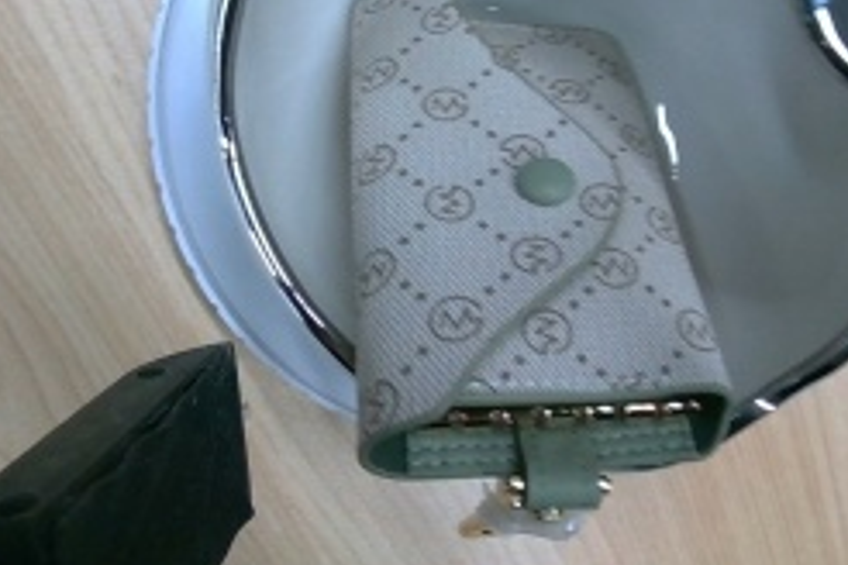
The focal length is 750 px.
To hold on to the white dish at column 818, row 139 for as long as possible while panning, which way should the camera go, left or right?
Right

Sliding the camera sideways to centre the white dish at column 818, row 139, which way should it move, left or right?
Right

